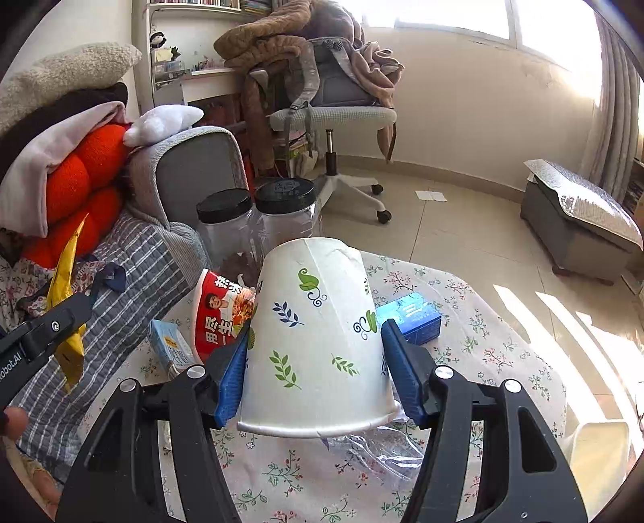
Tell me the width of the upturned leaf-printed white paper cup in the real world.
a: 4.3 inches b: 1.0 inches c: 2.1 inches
c
